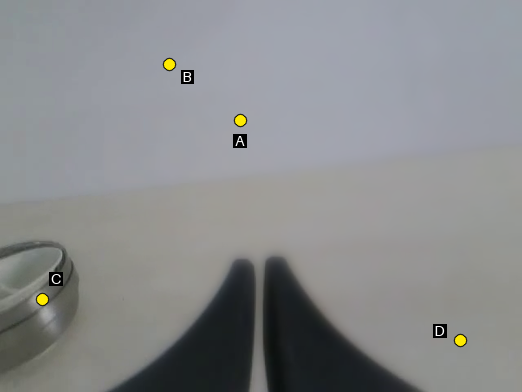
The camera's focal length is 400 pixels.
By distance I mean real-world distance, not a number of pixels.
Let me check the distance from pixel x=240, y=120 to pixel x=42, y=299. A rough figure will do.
Approximately 40 cm.

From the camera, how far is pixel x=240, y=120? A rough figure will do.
Approximately 67 cm.

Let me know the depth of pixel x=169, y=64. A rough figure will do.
Approximately 64 cm.

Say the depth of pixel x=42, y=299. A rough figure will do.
Approximately 37 cm.

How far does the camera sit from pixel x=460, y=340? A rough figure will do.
Approximately 34 cm.

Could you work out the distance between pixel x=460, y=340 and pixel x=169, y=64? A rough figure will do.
Approximately 54 cm.

